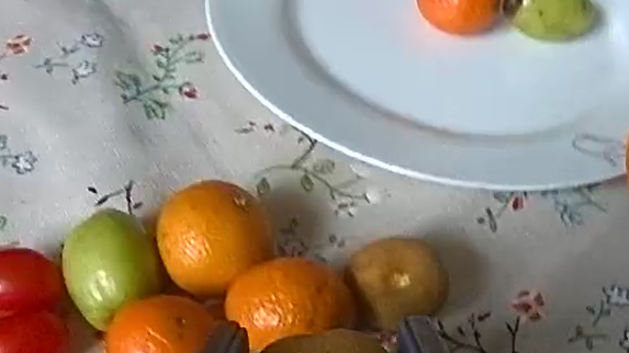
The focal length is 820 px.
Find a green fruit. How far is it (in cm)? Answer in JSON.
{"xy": [110, 263], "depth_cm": 21.5}
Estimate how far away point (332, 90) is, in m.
0.293
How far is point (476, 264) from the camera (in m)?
0.251
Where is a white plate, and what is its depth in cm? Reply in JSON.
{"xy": [312, 11], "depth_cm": 33.4}
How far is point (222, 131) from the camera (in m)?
0.288
